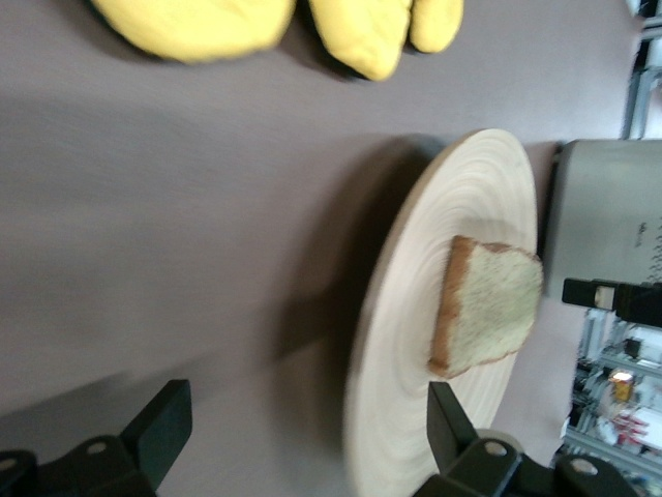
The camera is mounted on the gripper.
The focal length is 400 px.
Not the pixel distance, the real one: how far is the bread at 486,305 from point 241,245, in centimeters?
21.7 centimeters
So how far away from us is point 375,137 in this picture, in centimeters?
23.5 centimeters
Give the range difference of the bread at 486,305 relative to point 118,452. Give it in centimeters.
21.1 centimeters
Could you tell me how far apart the plate at 455,207 and point 118,452 really are, in centimeters?
23.8 centimeters
what depth is the plate at 455,207 at
Give it in centimeters.
27.6 centimeters
Estimate the distance from the camera to point 241,245. Give it in centimeters.
17.5 centimeters
What distance is point 251,237 from the camera at, in centimeters?
17.9 centimeters
